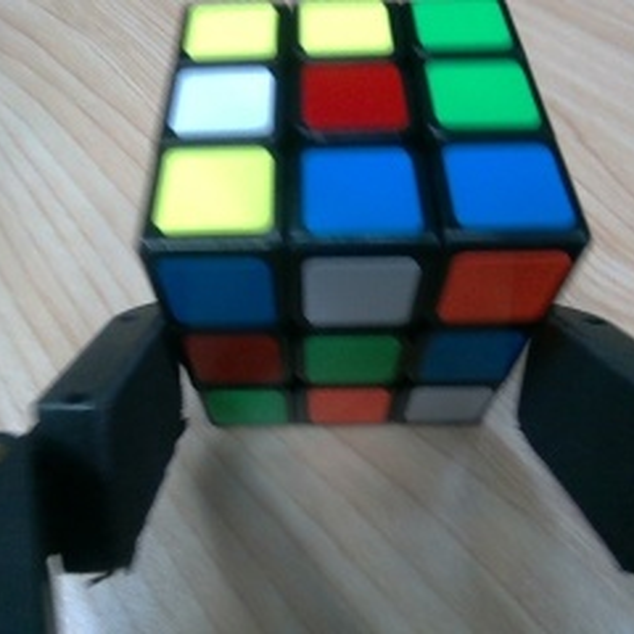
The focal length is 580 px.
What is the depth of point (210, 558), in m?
0.10
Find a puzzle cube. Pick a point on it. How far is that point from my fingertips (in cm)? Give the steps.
Where the fingertips would meet: pixel (340, 350), depth ~ 11.2 cm
Puzzle cube: pixel (357, 223), depth ~ 6.1 cm
Forward = object depth - fingertip depth = 6.1 - 11.2 = -5.1 cm
Right of the fingertips ~ -0.2 cm
Down from the fingertips ~ -1.6 cm
Total distance = sqrt(forward**2 + right**2 + down**2) = sqrt((-5.1)**2 + (-0.2)**2 + (-1.6)**2) = 5.3 cm
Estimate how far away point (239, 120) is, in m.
0.07
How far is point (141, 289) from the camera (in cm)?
13.6
